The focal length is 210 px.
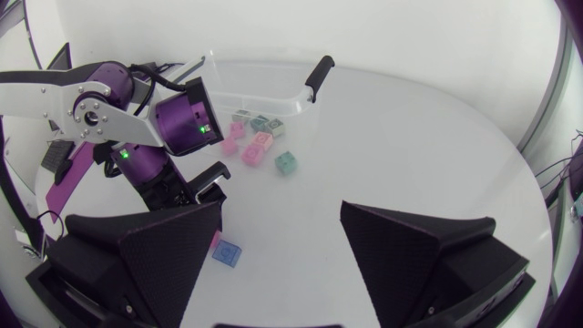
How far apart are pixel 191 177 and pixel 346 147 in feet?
1.050

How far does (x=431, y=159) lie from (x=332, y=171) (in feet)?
0.742

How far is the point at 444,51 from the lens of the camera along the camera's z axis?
0.454 metres

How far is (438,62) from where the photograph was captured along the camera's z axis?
493mm

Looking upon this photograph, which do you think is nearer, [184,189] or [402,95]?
[184,189]

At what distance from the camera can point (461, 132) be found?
1.313ft

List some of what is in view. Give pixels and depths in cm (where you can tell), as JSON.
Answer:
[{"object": "green brick", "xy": [286, 163], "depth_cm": 36.0}, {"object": "translucent blue brick", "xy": [228, 255], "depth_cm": 26.1}, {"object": "clear container", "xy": [273, 98]}]

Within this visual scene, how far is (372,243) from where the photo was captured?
0.241ft

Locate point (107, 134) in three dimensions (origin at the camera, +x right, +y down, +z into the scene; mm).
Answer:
(-172, -19, 148)

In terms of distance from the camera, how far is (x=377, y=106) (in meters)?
0.493

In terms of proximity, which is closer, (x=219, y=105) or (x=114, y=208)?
(x=219, y=105)

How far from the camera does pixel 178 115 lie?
175 millimetres

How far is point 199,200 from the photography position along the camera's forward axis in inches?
9.70

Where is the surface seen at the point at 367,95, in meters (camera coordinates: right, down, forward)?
(0.235, -0.163, 0.530)

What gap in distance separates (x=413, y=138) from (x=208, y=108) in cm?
42.6

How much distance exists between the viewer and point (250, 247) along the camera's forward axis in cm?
28.8

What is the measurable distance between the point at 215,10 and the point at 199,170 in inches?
25.38
